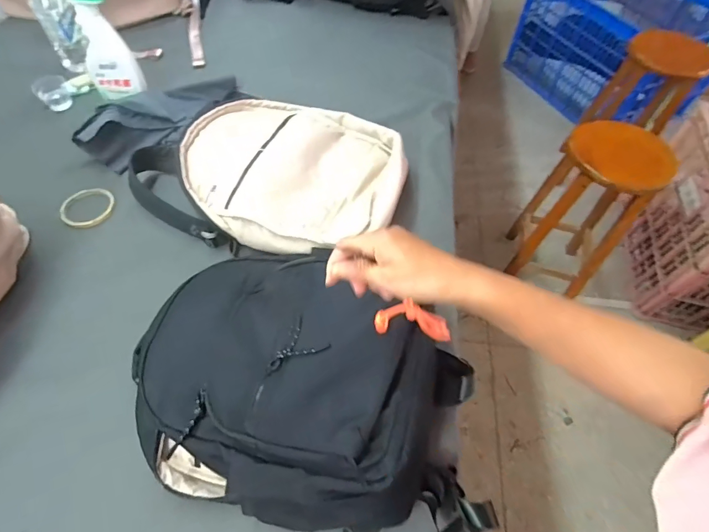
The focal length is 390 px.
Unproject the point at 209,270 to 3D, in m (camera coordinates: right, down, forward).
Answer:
(-0.219, 0.007, 0.576)

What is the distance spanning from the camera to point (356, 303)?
1.534ft

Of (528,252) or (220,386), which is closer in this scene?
(220,386)

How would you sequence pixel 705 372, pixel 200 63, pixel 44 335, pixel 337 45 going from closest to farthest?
pixel 705 372
pixel 44 335
pixel 200 63
pixel 337 45

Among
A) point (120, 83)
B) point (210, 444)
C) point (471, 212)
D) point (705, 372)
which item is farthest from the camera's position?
point (471, 212)

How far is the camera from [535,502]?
4.034 feet

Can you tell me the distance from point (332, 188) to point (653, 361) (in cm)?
49.2

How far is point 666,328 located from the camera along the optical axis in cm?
167.1

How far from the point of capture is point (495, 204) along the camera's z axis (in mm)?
1839

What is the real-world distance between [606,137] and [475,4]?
1.546 meters

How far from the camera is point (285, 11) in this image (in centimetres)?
117.2

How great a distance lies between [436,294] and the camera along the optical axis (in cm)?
30.8

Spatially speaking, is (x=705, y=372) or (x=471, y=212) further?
(x=471, y=212)

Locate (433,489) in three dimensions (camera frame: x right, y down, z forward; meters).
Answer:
(0.087, 0.252, 0.445)

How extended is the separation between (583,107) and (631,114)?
0.792ft

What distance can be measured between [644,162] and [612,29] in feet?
4.604

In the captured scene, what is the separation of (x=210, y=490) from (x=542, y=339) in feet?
1.290

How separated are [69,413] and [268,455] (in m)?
0.318

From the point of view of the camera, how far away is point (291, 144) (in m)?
0.666

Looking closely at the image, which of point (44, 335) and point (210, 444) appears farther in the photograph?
point (44, 335)

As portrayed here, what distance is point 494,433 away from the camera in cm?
132.0

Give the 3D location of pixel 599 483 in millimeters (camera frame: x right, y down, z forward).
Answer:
(764, 683, 1259)

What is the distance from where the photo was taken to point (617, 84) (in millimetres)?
1890
